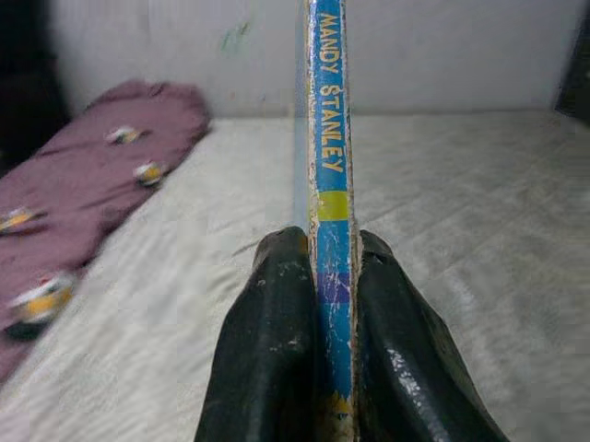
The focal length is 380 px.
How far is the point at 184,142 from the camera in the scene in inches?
44.61

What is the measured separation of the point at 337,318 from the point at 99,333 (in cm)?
59.5

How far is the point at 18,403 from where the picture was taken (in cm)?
47.2

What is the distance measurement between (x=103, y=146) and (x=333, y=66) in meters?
1.193

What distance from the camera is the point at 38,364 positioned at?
521 millimetres

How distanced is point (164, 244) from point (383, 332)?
2.420 feet

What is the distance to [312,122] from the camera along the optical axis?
3.70 inches

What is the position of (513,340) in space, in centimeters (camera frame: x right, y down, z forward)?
(29.4, 16.3, 50.8)

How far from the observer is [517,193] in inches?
32.75

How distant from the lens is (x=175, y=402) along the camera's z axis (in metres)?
0.457

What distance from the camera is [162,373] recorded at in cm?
49.4

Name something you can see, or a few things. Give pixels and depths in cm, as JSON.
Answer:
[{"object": "thin blue book", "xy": [330, 175], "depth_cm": 8.5}]

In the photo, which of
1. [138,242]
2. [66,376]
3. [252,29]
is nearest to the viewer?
[66,376]

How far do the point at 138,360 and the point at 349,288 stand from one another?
20.82 inches

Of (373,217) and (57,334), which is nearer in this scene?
(57,334)

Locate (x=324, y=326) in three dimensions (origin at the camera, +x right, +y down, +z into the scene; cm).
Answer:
(0.5, 1.9, 6.9)

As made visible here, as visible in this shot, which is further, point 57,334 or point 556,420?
point 57,334

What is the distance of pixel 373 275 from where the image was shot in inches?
2.75
